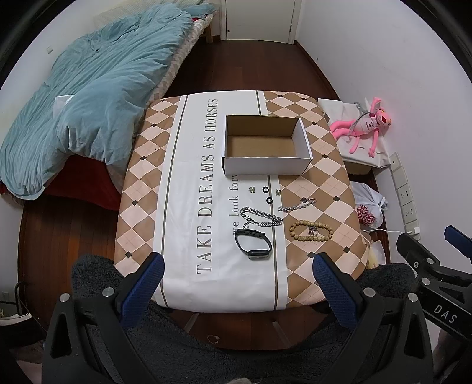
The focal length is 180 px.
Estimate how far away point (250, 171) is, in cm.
38.8
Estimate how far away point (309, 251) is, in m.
0.339
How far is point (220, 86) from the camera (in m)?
1.192
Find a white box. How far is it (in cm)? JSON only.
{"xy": [259, 144], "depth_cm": 43.0}
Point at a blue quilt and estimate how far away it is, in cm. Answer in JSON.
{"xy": [112, 68], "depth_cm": 46.1}
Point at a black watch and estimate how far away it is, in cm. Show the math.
Pixel: (256, 253)
Opposite edges: (253, 229), (253, 259)
Size in the image = 259 - 229 = 30 px
True size ~ 5.8 cm
Depth = focal length * true size / size in the image = 180 * 5.8 / 30 = 34.8 cm
